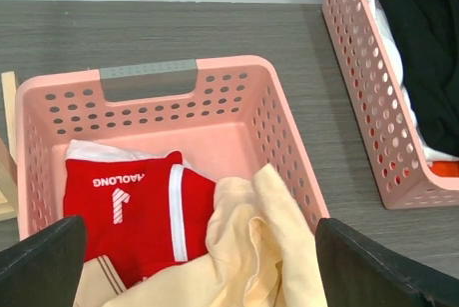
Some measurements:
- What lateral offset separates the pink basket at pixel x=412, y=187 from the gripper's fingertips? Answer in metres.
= 0.178 to the right
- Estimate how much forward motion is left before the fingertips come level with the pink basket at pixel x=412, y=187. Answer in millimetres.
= 143
